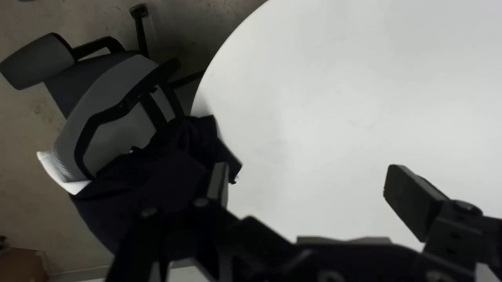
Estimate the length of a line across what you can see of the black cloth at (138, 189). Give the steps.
True size ≈ 32.7 cm
Edges: (84, 221), (220, 141)
Size in the image = √((220 − 84)² + (221 − 141)²) = 158 px
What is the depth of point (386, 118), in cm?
63.9
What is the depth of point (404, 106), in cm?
62.2
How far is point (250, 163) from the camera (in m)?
0.730
